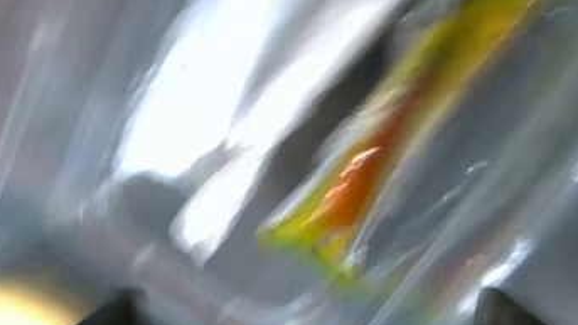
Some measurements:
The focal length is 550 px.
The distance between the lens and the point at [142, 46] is 0.22 metres.
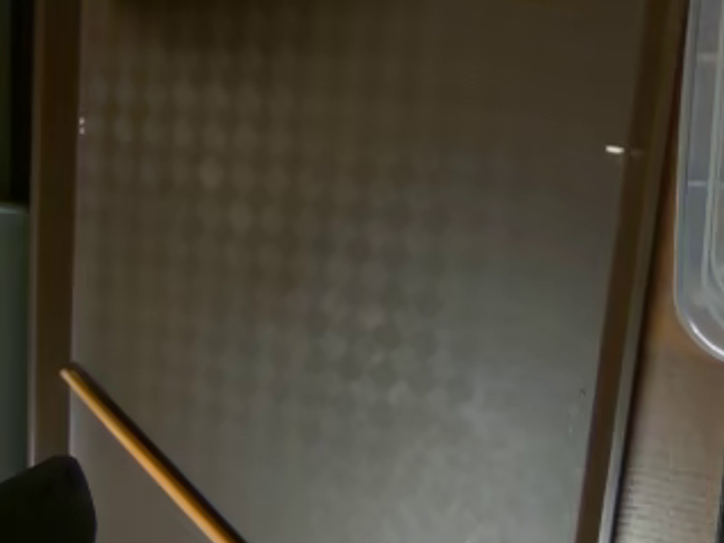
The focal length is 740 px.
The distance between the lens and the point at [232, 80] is 0.34 metres.
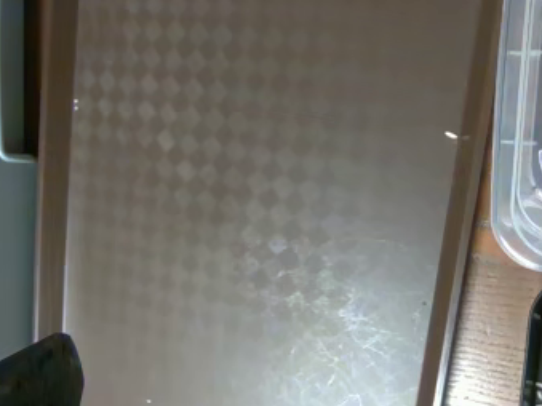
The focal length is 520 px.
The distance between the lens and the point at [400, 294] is 0.29 metres.
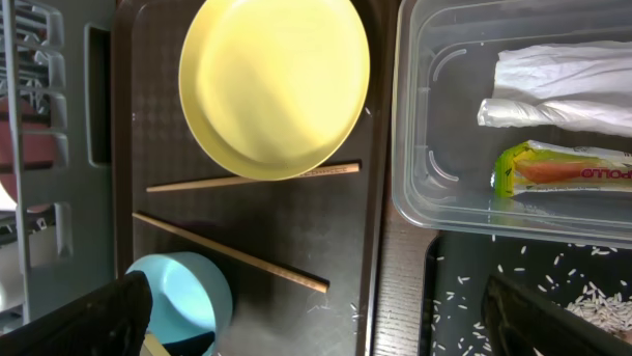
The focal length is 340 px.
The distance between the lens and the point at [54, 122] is 0.33 metres.
